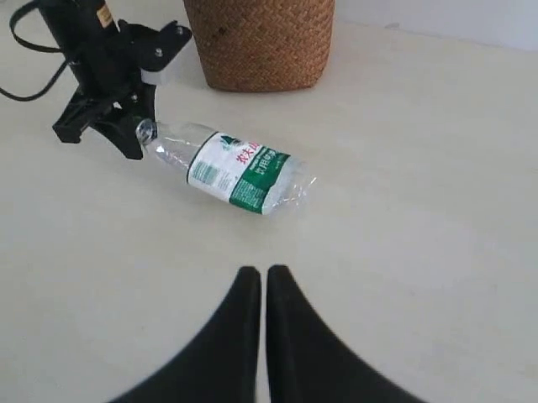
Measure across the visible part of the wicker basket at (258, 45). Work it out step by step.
Actual size: about 18.2 cm
Edges: (197, 45), (329, 45)
Apparent size = 329 - 197 = 132 px
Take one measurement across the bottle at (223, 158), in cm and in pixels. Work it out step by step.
Actual size: about 6.7 cm
Edges: (211, 194), (231, 137)
Apparent size = sqrt((231 - 211)^2 + (194 - 137)^2) = 60 px
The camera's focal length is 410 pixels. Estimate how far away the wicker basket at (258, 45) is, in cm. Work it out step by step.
Depth = focal length * actual size / apparent size = 410 * 18.2 / 132 = 56.5 cm
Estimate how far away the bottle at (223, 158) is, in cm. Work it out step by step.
Depth = focal length * actual size / apparent size = 410 * 6.7 / 60 = 45.8 cm
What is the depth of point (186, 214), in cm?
46.6
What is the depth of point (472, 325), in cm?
36.0
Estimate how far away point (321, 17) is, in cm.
53.0
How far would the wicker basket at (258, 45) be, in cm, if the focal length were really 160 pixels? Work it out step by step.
Depth = focal length * actual size / apparent size = 160 * 18.2 / 132 = 22.1 cm
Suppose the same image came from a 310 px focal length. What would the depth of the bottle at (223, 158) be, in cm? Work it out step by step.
Depth = focal length * actual size / apparent size = 310 * 6.7 / 60 = 34.6 cm
